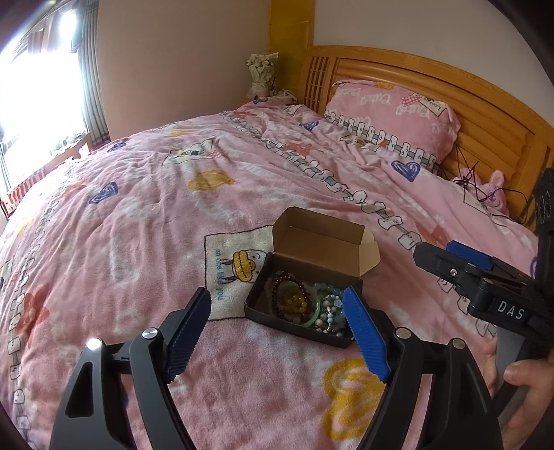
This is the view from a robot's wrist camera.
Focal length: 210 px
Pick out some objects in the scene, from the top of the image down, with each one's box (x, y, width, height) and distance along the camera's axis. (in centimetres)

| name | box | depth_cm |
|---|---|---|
| white flower bouquet | [247, 52, 32, 46] | 126.1 |
| pink pillow | [325, 80, 135, 90] | 60.1 |
| open cardboard box | [244, 207, 136, 141] | 36.7 |
| white blue bead bracelet | [314, 283, 32, 54] | 27.3 |

